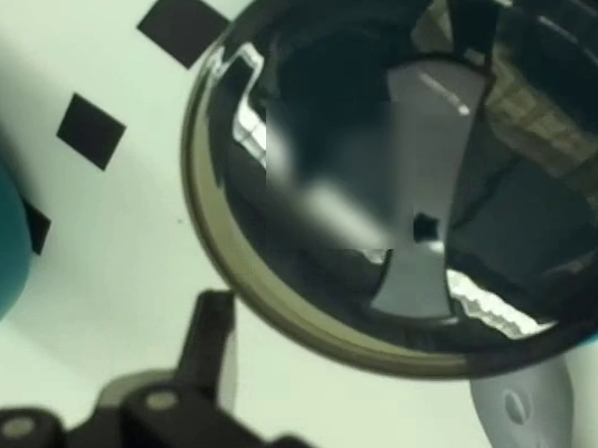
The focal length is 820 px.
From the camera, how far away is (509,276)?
0.182m

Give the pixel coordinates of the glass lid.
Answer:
[571,180]

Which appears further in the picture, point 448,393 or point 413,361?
point 448,393

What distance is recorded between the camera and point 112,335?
0.300m

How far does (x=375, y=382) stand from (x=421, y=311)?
8.6 cm

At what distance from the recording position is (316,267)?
0.639ft

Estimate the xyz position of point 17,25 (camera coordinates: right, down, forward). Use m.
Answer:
(-0.079, -0.056, 0.229)

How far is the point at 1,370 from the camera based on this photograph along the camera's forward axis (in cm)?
33.5

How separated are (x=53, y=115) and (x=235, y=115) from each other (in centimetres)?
8.8

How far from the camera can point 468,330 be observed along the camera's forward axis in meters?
0.193

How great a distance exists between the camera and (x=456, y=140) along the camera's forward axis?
0.545 feet

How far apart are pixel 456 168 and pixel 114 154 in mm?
117

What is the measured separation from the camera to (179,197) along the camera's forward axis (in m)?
0.249

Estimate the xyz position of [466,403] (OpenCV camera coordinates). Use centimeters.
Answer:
(5.4, 5.8, 26.4)

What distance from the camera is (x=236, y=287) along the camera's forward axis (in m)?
0.208

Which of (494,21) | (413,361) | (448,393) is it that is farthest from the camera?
(448,393)

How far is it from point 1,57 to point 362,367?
0.446 ft

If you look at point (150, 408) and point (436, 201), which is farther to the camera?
point (436, 201)
